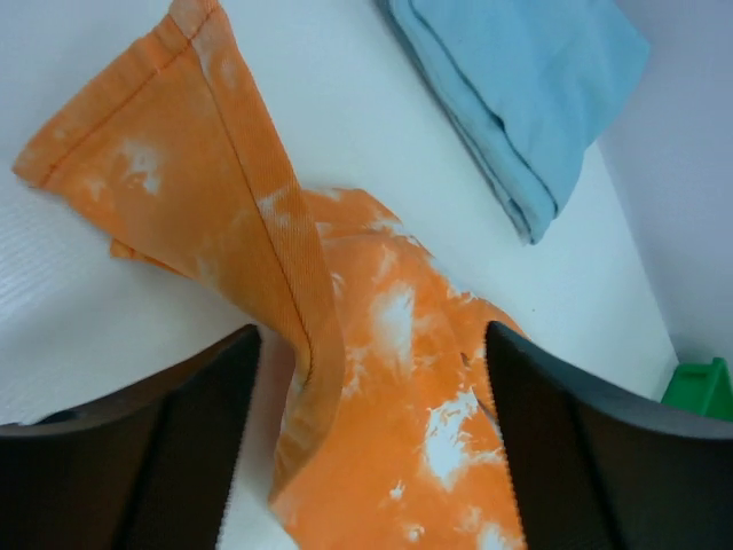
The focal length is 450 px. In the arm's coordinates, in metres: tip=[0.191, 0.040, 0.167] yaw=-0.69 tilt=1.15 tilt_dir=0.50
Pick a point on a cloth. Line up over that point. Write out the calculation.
Cloth: at (530, 77)
Going straight down, the gripper lands at: (202, 333)
Error right in the picture ≈ 0.305 m
Error up in the picture ≈ 0.261 m
Picture right, in the arm's axes = (cos(yaw), sin(yaw)) = (cos(-0.69), sin(-0.69)) = (0.771, -0.637)
Picture up, in the arm's axes = (-sin(yaw), cos(yaw)) = (0.637, 0.771)
Move = error right * picture right + error up * picture up = 0.305 * (0.771, -0.637) + 0.261 * (0.637, 0.771) = (0.401, 0.007) m
Goal = tip + move = (0.191, 0.040) + (0.401, 0.007) = (0.592, 0.047) m
Distance to move = sqrt(0.401^2 + 0.007^2) = 0.401 m
Lined up to begin with (within 0.02 m)? 0.401 >= 0.02, so no
